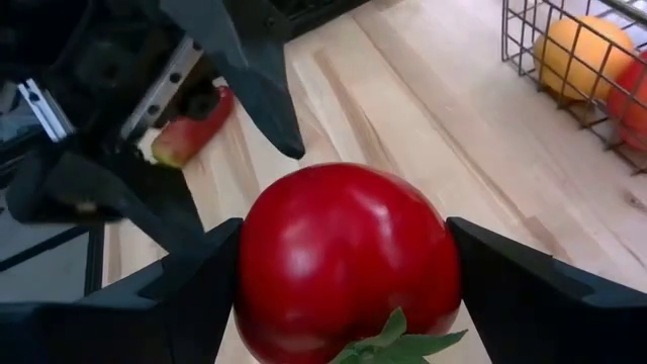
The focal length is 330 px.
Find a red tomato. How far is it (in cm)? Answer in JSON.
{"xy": [349, 256], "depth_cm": 7.7}
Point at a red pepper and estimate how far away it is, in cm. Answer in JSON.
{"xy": [187, 132], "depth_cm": 37.1}
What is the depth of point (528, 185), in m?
0.260
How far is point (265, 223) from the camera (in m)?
0.086
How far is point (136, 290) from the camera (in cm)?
6.2
